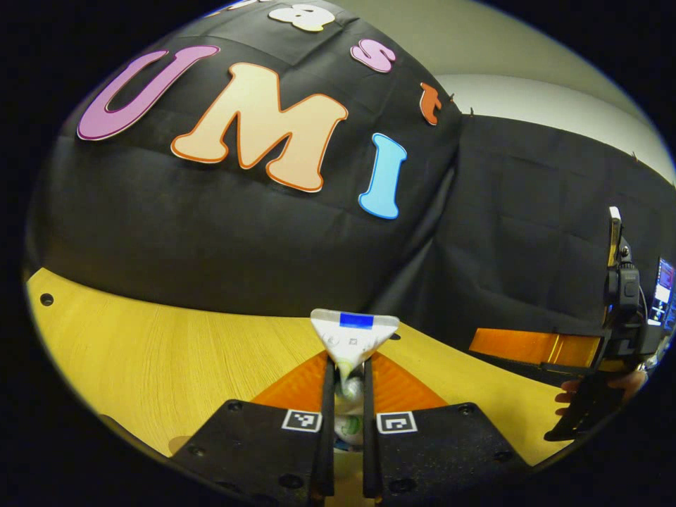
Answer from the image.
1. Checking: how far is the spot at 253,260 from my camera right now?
Approx. 0.45 m
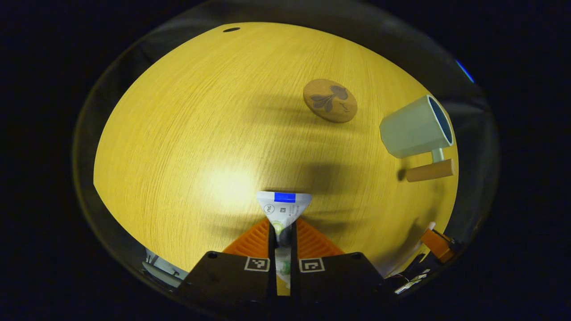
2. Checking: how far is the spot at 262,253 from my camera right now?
Approx. 0.08 m
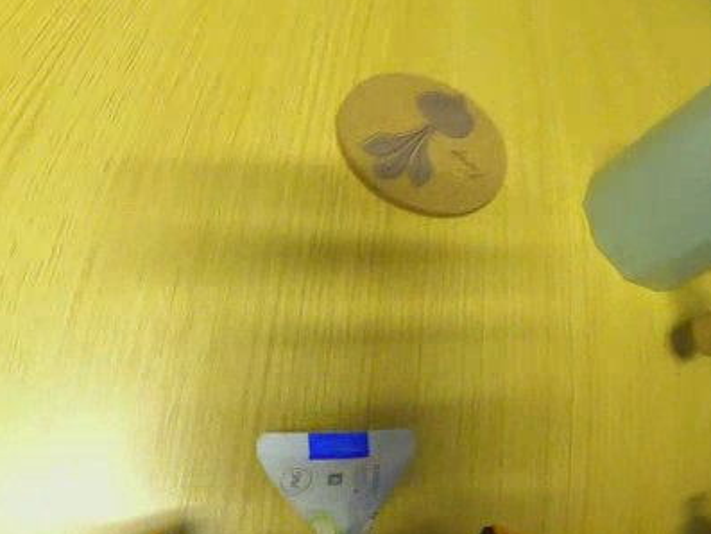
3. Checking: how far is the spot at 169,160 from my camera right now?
Approx. 0.22 m
